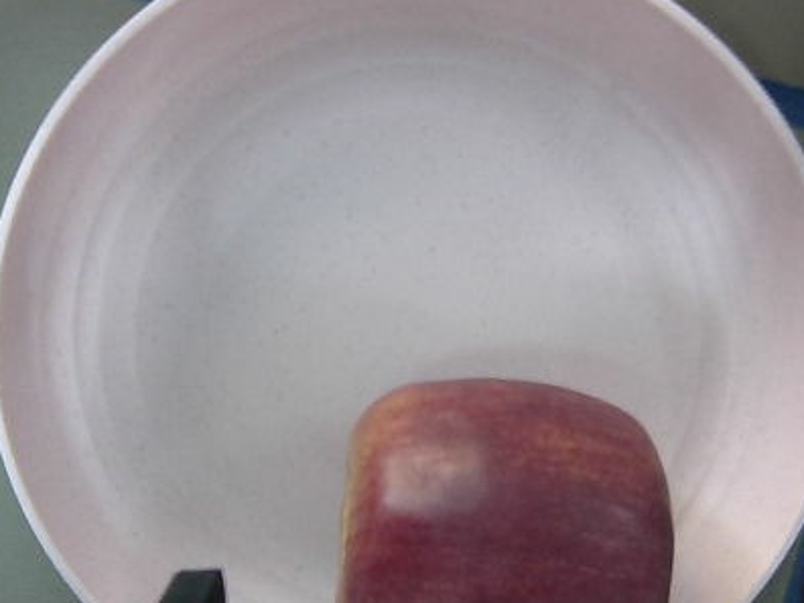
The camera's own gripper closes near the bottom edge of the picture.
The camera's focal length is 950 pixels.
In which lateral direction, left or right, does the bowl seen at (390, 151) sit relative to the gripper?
Left
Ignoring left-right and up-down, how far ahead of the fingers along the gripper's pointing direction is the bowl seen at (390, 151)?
0.085 m
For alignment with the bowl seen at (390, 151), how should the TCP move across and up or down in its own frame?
Left by 0.025 m / up by 0.074 m
